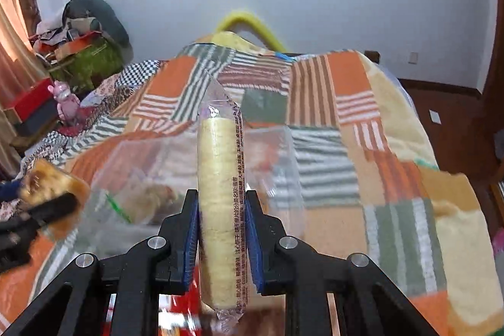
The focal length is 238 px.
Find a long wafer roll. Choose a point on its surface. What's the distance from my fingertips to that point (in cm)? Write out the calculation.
Where the fingertips would meet: pixel (220, 206), depth ≈ 12.9 cm
Long wafer roll: pixel (220, 194), depth ≈ 10.2 cm
Ahead = object depth - fingertip depth = 10.2 - 12.9 = -2.7 cm
Right of the fingertips ≈ 0.0 cm
Down from the fingertips ≈ -1.4 cm
Total distance = √(ahead² + right² + down²) = √((-2.7)² + 0.0² + (-1.4)²) = 3.0 cm
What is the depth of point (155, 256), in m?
0.070
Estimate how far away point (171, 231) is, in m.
0.085
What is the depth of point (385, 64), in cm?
132.7
